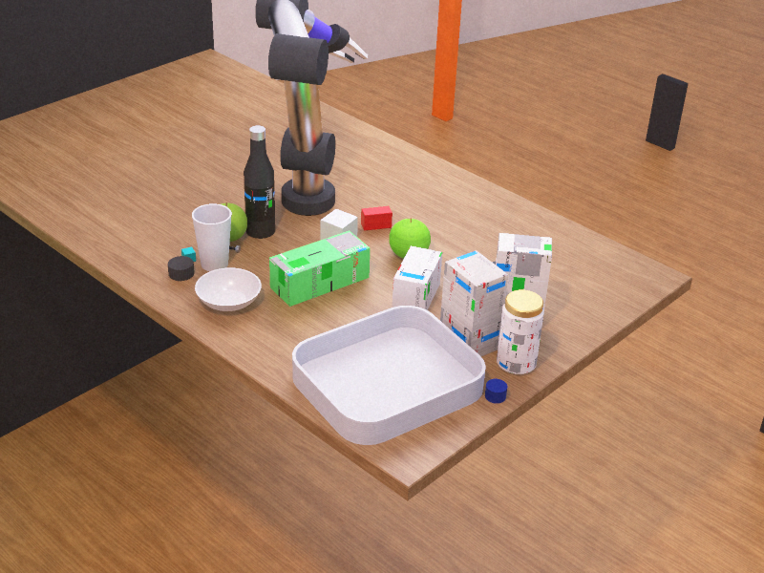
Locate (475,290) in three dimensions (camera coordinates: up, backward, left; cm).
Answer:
(-0.7, -191.1, -15.6)

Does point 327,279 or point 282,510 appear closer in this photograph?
point 327,279

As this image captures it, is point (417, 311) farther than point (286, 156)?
No

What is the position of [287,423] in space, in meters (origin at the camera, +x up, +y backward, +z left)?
(-0.384, -3.187, 0.264)

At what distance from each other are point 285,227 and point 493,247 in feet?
1.403

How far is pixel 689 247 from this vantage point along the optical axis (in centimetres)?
401.0

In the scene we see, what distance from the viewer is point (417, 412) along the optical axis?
183.3cm

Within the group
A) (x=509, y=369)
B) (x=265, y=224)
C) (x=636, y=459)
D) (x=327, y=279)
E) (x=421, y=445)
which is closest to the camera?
(x=421, y=445)

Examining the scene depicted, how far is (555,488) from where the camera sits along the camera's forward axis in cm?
301.5

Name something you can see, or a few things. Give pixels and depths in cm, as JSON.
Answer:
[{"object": "block", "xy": [376, 218], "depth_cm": 232.6}, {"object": "cup", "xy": [212, 235], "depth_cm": 213.9}]

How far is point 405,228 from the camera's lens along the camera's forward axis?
2.213 metres

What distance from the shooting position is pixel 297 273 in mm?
2081

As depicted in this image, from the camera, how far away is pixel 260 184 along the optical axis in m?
2.228

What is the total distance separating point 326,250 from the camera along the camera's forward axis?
2144mm

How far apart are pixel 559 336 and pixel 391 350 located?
0.312 meters

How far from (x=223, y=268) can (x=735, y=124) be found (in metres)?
3.285

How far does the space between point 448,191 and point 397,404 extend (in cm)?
72.2

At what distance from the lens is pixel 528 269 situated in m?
2.010
